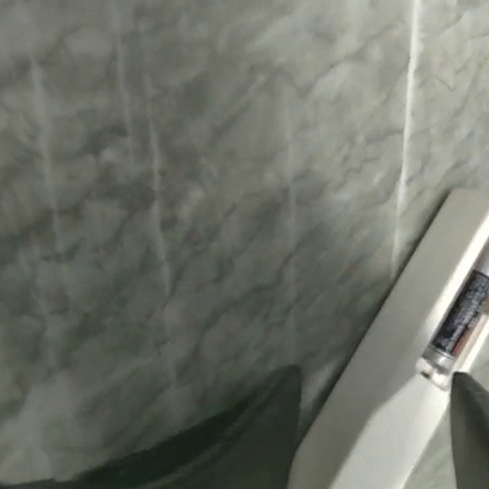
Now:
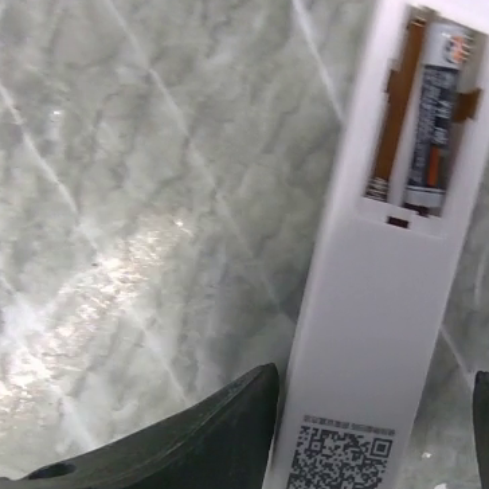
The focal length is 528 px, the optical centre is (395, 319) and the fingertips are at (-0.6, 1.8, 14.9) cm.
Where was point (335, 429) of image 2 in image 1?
out of view
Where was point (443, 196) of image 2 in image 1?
[454, 362]
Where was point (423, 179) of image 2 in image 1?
[451, 348]
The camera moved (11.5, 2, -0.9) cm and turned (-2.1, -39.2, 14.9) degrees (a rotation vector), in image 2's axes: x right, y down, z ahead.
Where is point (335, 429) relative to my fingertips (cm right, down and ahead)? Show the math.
Same point in image 1: out of view, so can't triangulate
Depth by eye ~ 13.8 cm
Right of the camera = (x - centre x) * depth / focal length = (335 - 395) * 13.8 / 528 = -1.6 cm
Down from the camera = (y - centre y) * depth / focal length = (429 - 319) * 13.8 / 528 = 2.9 cm
From the fingertips = (right, down, depth) - fingertips = (-1.6, 2.9, 13.8) - (-0.6, 1.8, 14.9) = (-1.0, 1.1, -1.1) cm
Would the fingertips close on that exact spot? yes
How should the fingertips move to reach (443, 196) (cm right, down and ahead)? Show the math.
Same point in image 1: (454, 362)
Lens distortion: small
With the camera's turn undone = (454, 362) rotated by (2.1, 39.2, -14.9) degrees = (940, 270)
Disparity in x = 940 - 443 = 497 px
Pixels from centre = 940 - 395 = 545 px
Depth = (focal length * move right - pixels from centre * move ahead) / disparity = (528 * 11.5 - 545 * (-0.9)) / 497 = (6072 - (-490.5)) / 497 = 6562.5 / 497 = 13.2 cm
Right of the camera = (x - centre x) * depth / focal length = (443 - 395) * 13.2 / 528 = 1.2 cm
Down from the camera = (y - centre y) * depth / focal length = (196 - 319) * 13.2 / 528 = -3.1 cm
From the fingertips = (right, down, depth) - fingertips = (1.2, -3.1, 13.2) - (-0.6, 1.8, 14.9) = (1.8, -4.9, -1.7) cm
Would the fingertips close on that exact spot? no
